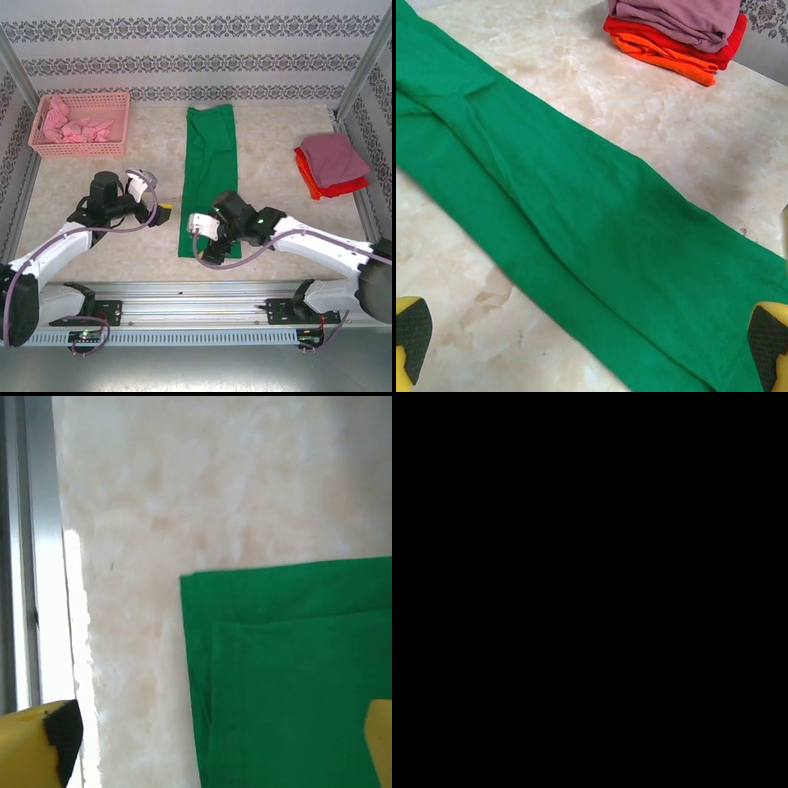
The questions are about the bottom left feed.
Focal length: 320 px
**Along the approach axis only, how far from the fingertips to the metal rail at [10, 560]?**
12.3 cm

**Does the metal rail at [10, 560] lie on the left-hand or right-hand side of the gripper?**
left

